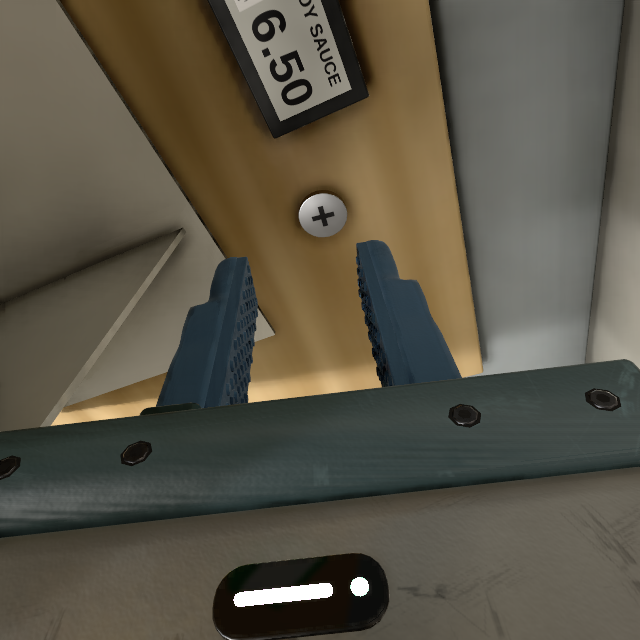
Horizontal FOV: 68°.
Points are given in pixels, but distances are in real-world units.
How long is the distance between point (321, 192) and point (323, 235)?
0.076 feet

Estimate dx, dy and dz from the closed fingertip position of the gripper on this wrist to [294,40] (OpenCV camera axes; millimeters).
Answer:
(-5, -91, 16)

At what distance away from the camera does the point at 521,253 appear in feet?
0.903

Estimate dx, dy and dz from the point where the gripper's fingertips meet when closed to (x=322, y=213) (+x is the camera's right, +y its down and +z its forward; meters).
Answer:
(0.006, -0.037, 0.071)

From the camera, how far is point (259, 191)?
23.1 cm

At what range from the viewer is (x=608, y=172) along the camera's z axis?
0.248 metres

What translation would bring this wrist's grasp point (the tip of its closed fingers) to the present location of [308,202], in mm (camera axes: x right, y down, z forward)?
(-1, -42, 67)

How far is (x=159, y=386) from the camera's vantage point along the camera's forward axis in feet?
1.047

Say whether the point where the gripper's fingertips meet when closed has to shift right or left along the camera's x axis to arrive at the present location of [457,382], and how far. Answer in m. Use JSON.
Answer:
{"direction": "right", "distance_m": 0.028}

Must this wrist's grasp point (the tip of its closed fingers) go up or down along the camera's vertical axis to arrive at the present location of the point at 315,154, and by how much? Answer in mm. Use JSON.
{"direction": "up", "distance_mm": 62}

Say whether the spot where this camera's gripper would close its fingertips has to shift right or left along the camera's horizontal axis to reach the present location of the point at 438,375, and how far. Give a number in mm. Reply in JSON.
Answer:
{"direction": "right", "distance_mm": 30}

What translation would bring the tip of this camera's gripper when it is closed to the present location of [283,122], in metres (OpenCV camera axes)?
(-0.010, -0.068, 0.036)

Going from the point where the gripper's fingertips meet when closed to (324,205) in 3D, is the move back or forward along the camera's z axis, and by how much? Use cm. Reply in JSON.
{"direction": "forward", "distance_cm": 6.9}

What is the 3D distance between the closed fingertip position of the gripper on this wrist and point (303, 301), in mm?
114

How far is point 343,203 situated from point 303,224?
23 millimetres

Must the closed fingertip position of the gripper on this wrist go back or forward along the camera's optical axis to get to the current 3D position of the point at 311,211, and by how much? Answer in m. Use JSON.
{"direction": "forward", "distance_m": 0.071}

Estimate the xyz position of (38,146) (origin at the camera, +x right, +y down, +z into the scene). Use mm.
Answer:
(-126, -77, 210)

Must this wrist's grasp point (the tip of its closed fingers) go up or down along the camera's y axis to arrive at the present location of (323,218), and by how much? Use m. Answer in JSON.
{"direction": "up", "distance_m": 0.035}

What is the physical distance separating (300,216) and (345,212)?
0.023 m

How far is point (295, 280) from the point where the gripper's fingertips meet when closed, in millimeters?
104
